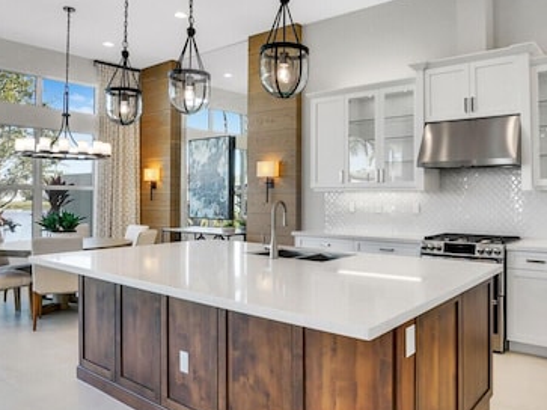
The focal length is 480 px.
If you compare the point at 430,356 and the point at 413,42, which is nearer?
the point at 430,356

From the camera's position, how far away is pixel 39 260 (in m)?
3.11

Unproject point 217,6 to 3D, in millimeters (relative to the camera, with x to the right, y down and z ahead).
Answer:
(-631, -2319, 5616)

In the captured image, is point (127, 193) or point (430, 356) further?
point (127, 193)

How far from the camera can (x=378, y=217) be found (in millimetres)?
5362

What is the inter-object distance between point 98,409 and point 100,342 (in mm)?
441

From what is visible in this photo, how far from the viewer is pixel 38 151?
18.5ft

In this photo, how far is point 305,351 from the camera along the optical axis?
210 cm

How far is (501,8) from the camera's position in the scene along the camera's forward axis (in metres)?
4.44

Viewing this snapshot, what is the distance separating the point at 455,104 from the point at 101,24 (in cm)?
467

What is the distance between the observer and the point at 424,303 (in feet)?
6.04

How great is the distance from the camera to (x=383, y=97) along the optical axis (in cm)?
489

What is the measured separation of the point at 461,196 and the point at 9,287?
472cm

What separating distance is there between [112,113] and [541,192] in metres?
3.69

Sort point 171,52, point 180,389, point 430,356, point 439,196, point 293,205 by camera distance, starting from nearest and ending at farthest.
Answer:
point 430,356
point 180,389
point 439,196
point 293,205
point 171,52

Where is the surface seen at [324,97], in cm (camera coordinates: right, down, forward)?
(60, -124, 540)

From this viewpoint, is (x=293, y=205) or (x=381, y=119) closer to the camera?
(x=381, y=119)

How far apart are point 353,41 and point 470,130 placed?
82.9 inches

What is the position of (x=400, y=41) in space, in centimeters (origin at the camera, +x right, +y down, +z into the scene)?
(142, -182, 516)

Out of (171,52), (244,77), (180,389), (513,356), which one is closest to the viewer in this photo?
(180,389)

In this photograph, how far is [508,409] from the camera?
9.41ft

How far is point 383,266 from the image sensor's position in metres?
2.74

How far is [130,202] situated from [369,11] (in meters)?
5.09
